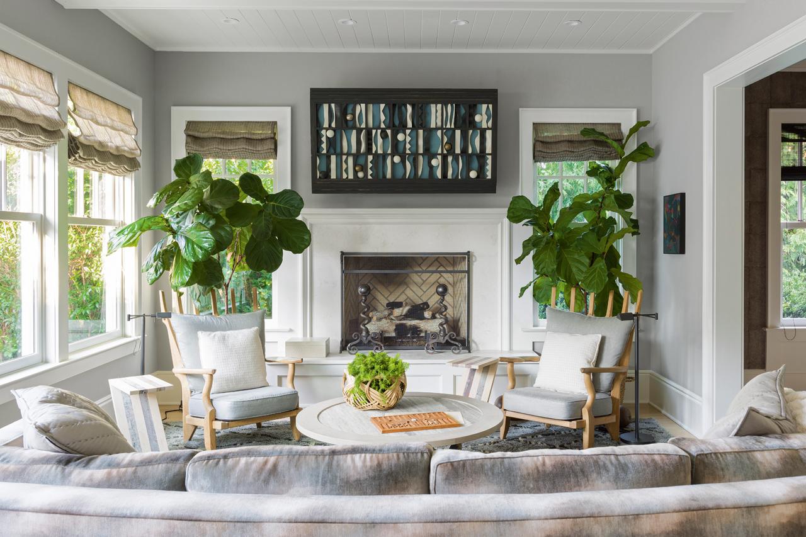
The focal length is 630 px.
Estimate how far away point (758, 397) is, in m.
1.905
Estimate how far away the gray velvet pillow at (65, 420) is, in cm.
179.5
